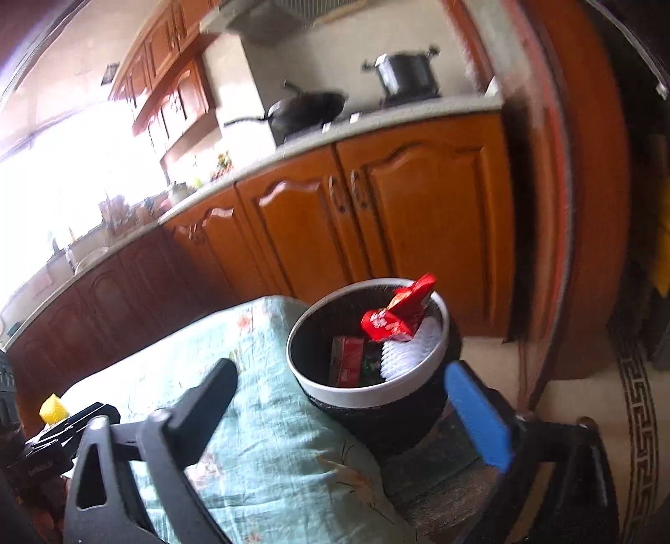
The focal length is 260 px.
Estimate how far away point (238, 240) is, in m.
1.05
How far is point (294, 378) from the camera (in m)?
0.29
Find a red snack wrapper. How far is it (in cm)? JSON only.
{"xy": [398, 322], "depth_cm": 23.1}
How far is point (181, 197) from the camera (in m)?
1.43
